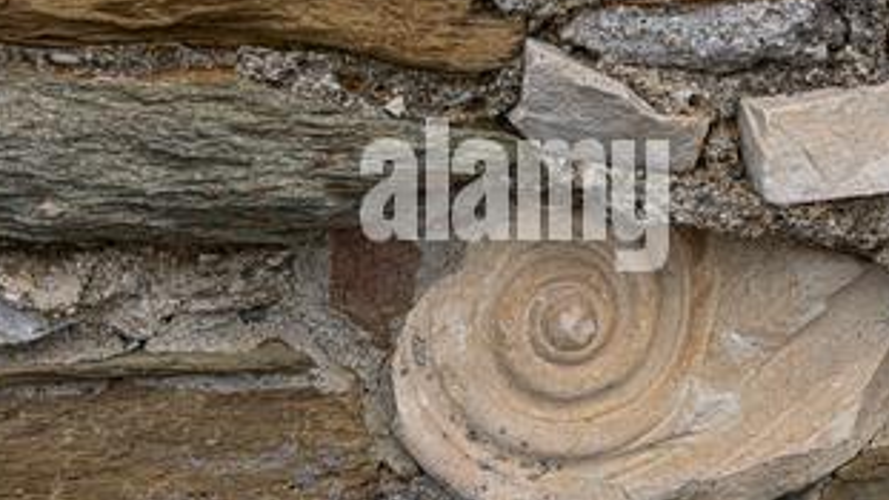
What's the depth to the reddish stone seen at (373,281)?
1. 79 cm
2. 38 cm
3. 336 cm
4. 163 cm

4

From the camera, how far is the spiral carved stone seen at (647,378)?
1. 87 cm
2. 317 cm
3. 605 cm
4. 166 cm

4

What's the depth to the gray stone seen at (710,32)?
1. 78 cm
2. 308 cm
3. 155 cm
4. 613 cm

3

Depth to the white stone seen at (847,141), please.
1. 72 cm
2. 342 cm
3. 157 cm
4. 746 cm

3

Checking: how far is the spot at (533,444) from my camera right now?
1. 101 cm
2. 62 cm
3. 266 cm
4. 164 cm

4

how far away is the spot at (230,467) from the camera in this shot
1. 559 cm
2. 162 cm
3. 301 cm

2

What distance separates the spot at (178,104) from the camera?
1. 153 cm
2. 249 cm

1

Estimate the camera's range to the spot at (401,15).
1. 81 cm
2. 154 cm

2

